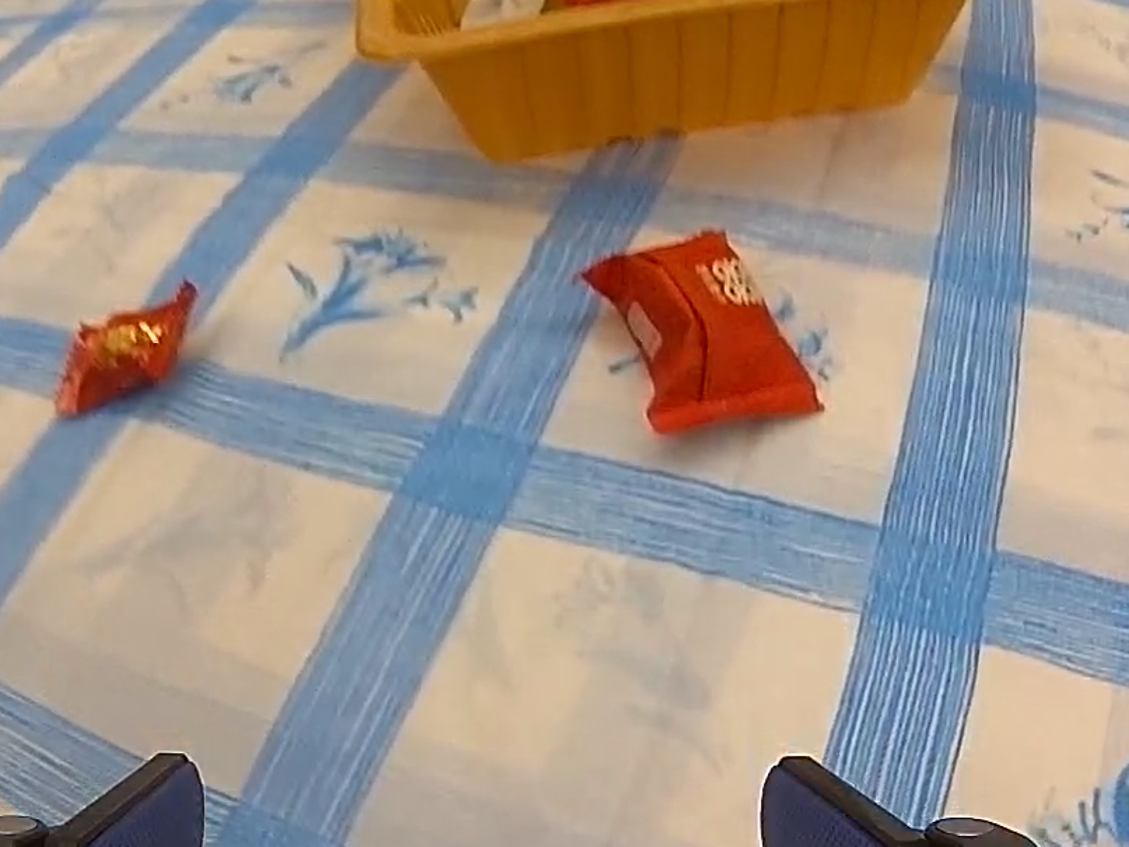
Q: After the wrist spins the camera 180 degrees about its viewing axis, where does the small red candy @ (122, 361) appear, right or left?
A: right
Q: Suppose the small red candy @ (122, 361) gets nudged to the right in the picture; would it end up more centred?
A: yes
